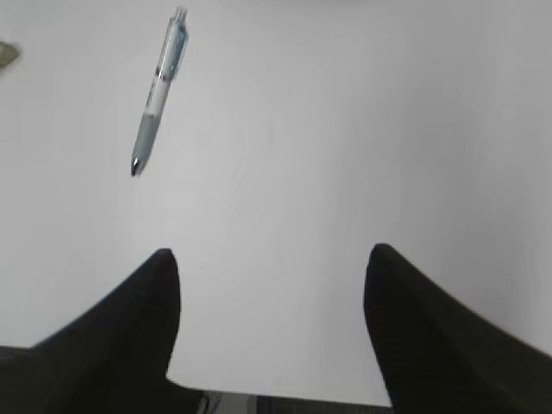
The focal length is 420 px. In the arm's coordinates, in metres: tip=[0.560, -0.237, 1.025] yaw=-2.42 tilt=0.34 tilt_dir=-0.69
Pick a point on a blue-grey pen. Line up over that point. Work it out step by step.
Blue-grey pen: pixel (158, 91)
Where the gripper would land: (284, 196)
Error right in the image ≈ -0.103 m
Error up in the image ≈ 0.086 m
Image right, in the arm's axes = (cos(yaw), sin(yaw)) = (cos(-2.42), sin(-2.42)) = (-0.751, -0.661)
Image up, in the arm's axes = (-sin(yaw), cos(yaw)) = (0.661, -0.751)
Move = error right · image right + error up · image up = -0.103 · (-0.751, -0.661) + 0.086 · (0.661, -0.751) = (0.134, 0.003) m
New position = tip + move = (0.560, -0.237) + (0.134, 0.003) = (0.694, -0.234) m
Distance to move = √(0.134² + 0.003²) = 0.134 m
Already lined up (within 0.02 m)? 0.134 ≥ 0.02, so no
